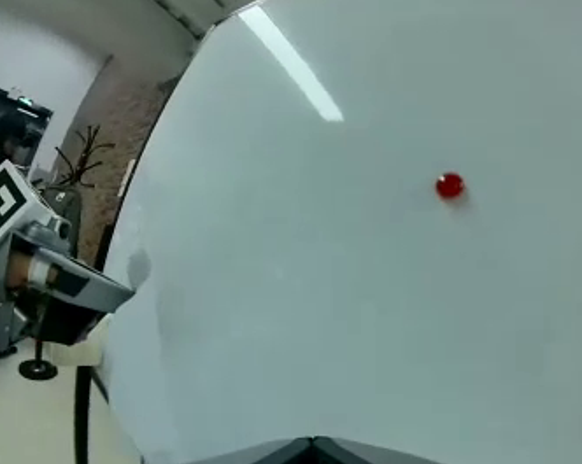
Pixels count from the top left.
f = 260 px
Tell me how far into the scene the spot at (442, 258) sits, measured from the camera.
14.9 cm
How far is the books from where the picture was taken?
not in the image
How much distance separates the camera from the spot at (141, 242)?
37.7 cm
